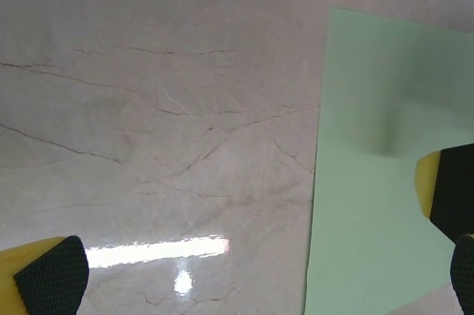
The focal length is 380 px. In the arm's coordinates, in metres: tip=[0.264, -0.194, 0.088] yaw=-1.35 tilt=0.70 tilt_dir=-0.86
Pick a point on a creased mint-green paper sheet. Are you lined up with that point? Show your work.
Creased mint-green paper sheet: pixel (413, 89)
Where the gripper would land if lowered vertically: (160, 182)
Gap right in the image ≈ 0.164 m
Gap up in the image ≈ 0.030 m
Image right, in the arm's axes = (cos(yaw), sin(yaw)) = (cos(-1.35), sin(-1.35)) = (0.219, -0.976)
Image up, in the arm's axes = (-sin(yaw), cos(yaw)) = (0.976, 0.219)
Move = gap right · image right + gap up · image up = 0.164 · (0.219, -0.976) + 0.030 · (0.976, 0.219) = (0.065, -0.153) m
New position = tip + move = (0.264, -0.194) + (0.065, -0.153) = (0.329, -0.347) m
Distance to move = √(0.065² + (-0.153)²) = 0.166 m
Lined up (within 0.02 m)? 0.166 ≥ 0.02, so no
